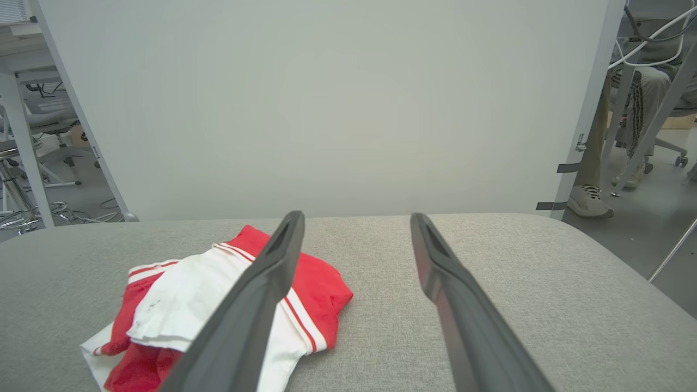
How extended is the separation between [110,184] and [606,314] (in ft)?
3.628

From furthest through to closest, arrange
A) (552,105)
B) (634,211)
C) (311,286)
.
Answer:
(634,211) > (552,105) > (311,286)

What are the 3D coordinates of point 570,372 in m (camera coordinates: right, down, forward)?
(0.181, 0.145, 0.208)

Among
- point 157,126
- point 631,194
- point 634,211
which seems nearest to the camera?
point 157,126

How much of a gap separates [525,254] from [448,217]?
131mm

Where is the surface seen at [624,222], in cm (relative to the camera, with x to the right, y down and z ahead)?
(119.5, 12.4, 110.6)

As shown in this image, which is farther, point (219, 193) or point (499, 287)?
point (219, 193)

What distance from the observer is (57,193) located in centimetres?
179.8

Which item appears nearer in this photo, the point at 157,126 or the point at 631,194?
the point at 157,126

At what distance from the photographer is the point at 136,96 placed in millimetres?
636

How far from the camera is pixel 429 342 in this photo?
238 millimetres

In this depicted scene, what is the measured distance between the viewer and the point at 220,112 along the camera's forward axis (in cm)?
62.6

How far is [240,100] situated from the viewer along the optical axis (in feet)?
1.989

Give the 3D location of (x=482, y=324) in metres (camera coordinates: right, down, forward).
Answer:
(0.032, 0.031, 0.063)

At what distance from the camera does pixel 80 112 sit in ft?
2.230

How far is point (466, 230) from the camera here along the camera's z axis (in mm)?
412

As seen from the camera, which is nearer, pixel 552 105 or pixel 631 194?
pixel 552 105

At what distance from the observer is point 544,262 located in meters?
0.334

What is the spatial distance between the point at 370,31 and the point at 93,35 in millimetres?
630

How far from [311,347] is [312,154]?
480 mm

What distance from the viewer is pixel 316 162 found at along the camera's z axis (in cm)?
64.8

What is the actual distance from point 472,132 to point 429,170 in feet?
0.393

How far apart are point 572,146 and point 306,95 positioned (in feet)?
1.895
